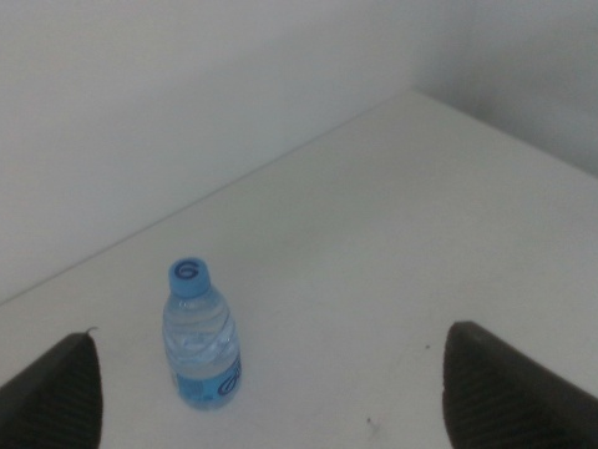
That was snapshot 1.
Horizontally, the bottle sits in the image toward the left.
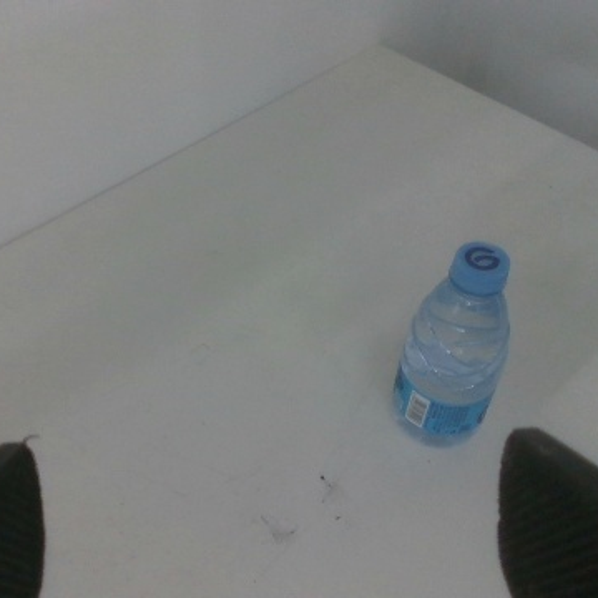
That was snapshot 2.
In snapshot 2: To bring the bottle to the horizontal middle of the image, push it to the left.
